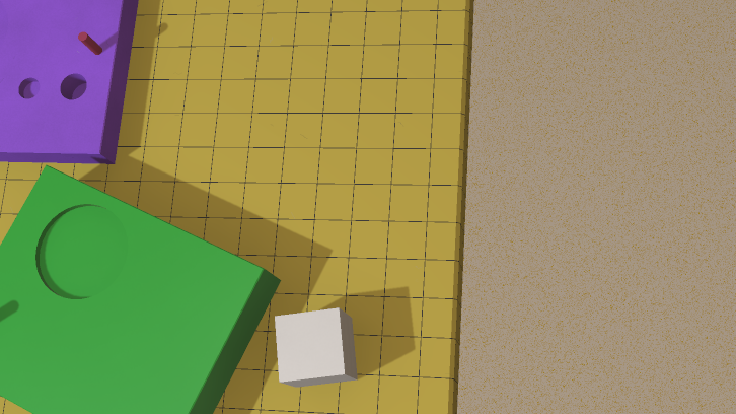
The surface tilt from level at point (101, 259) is 0 deg.
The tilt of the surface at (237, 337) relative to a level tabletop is 90 deg.
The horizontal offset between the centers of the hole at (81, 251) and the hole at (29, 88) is 10.1 centimetres.
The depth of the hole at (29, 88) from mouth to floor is 0.5 centimetres.
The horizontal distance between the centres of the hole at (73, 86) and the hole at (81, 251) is 9.2 centimetres.
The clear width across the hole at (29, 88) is 1.2 centimetres.
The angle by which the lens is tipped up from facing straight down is 19 deg.
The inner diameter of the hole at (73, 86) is 1.5 centimetres.
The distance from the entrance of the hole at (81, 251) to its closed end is 0.3 centimetres.
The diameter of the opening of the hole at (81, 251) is 4.7 centimetres.
